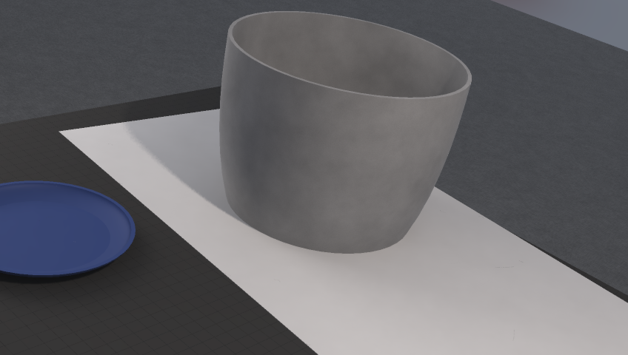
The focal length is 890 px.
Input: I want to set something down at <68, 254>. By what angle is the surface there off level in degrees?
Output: Approx. 0°
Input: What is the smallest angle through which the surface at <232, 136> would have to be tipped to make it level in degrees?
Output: Approx. 84°
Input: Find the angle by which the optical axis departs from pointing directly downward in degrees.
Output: Approx. 65°
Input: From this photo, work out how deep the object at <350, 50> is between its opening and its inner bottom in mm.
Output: Approx. 174 mm
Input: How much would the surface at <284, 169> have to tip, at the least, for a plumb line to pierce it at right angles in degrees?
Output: Approx. 84°
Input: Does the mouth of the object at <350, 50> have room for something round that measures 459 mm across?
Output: No
